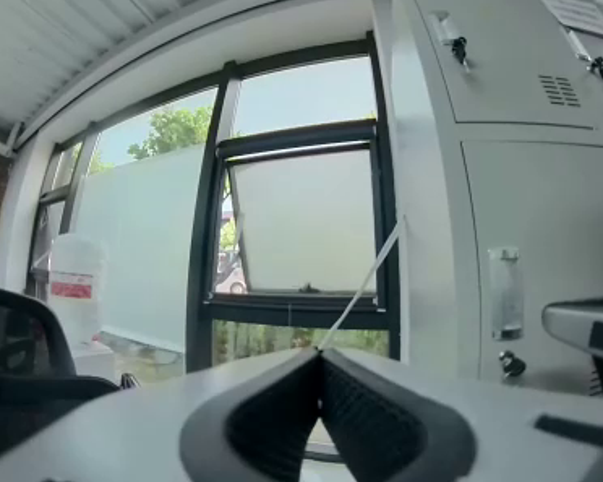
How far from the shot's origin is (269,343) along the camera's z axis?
112.8 cm

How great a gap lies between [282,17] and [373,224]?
4.121 feet

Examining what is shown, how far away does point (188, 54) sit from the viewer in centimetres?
129.9

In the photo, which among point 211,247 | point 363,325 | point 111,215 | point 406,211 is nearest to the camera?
point 406,211

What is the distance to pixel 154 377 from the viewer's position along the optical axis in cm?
132.4

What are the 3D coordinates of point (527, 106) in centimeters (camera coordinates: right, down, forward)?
(32.9, -19.5, 24.2)

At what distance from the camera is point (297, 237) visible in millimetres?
1204

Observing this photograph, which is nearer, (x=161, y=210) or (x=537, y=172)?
(x=537, y=172)

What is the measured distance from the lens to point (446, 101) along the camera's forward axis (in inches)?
11.10

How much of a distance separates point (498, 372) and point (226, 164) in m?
1.40

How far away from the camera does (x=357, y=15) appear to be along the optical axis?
102.1 centimetres

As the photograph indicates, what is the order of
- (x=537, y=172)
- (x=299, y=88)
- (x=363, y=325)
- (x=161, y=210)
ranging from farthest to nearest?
(x=161, y=210)
(x=299, y=88)
(x=363, y=325)
(x=537, y=172)

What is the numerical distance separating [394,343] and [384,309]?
139mm

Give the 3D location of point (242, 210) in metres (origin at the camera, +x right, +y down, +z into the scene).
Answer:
(-0.324, -0.166, 1.316)

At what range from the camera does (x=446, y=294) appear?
281mm

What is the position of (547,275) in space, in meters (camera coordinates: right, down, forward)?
(0.292, 0.046, 0.212)

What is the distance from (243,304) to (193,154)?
990mm

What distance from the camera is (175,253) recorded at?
1.35m

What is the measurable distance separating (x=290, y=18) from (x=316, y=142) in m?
0.78

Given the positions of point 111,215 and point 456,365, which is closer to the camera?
point 456,365

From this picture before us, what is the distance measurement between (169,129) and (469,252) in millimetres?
1965

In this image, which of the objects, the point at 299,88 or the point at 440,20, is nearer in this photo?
the point at 440,20

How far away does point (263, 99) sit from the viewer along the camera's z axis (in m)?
1.38
